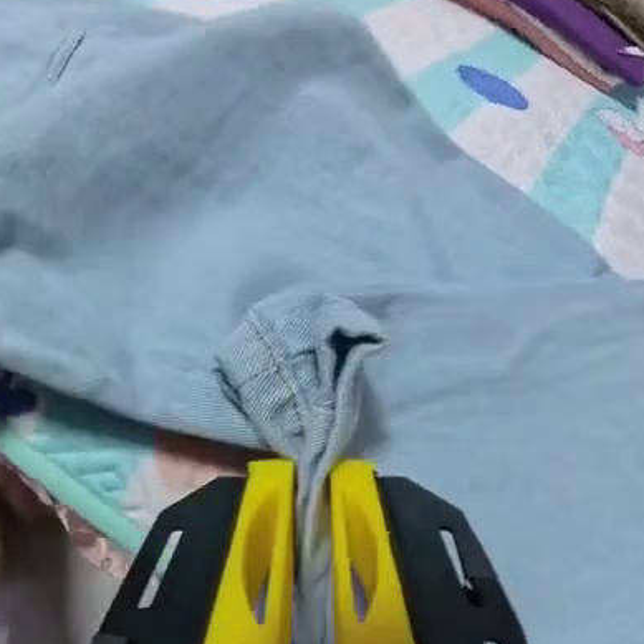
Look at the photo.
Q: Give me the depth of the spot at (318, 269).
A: It's roughly 24.6 centimeters from the lens.
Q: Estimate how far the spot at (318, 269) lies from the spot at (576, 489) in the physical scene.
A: I'd say 18.0 centimeters.
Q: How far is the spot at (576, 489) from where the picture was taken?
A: It's about 22.0 centimeters away.
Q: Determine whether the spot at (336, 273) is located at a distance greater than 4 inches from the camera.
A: yes
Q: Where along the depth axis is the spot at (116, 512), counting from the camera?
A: Estimated at 20.0 centimeters.
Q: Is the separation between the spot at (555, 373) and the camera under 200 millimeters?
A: no
